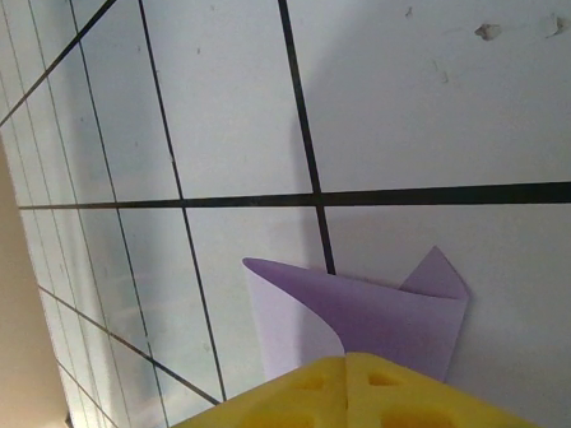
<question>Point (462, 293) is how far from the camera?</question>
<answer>11.2 cm</answer>
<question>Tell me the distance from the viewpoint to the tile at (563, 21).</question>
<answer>8.0 cm</answer>
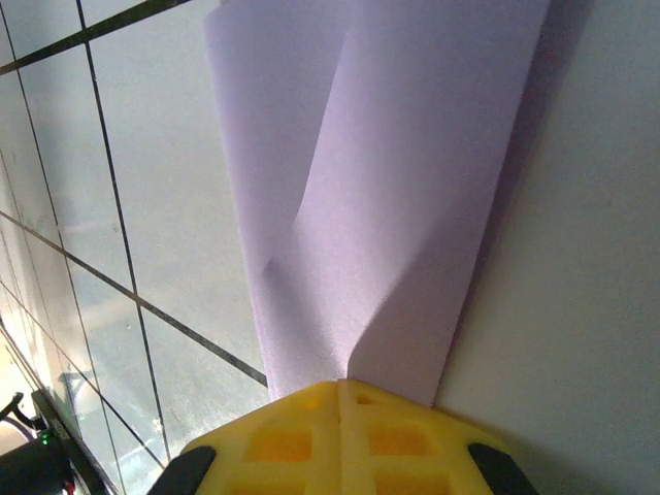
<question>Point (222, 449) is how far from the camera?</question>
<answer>6.4 cm</answer>
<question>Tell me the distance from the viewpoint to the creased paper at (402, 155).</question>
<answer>6.7 cm</answer>
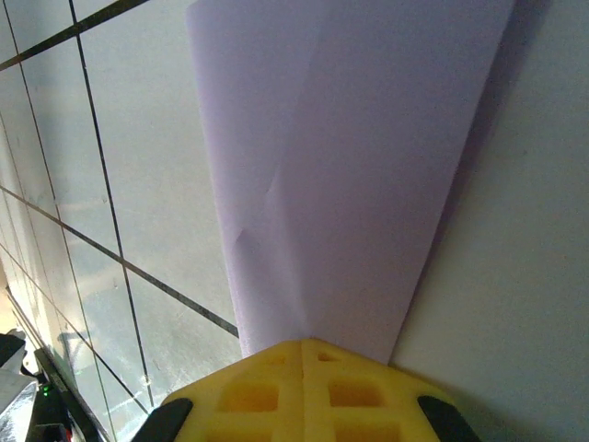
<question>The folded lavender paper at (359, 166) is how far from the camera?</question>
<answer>6.9 cm</answer>
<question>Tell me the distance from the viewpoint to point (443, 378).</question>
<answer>6.8 cm</answer>
